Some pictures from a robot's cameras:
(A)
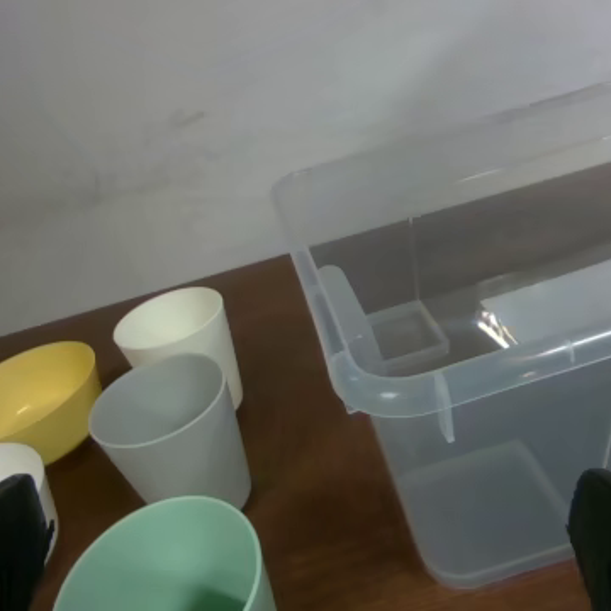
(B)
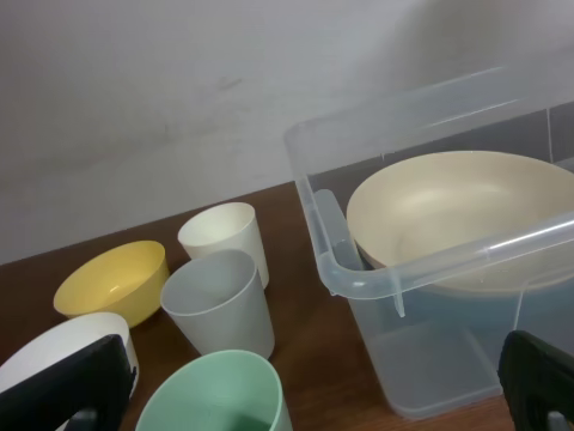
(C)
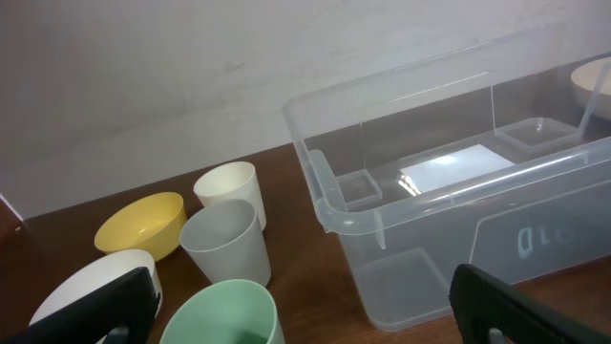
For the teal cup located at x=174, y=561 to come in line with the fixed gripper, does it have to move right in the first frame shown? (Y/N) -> Y
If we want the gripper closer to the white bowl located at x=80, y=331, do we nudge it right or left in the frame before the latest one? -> left
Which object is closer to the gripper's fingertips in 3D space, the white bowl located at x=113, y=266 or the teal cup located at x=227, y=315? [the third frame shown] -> the teal cup
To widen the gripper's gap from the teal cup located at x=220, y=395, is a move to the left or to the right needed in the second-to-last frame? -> right
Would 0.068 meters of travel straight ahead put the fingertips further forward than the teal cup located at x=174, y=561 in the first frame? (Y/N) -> N
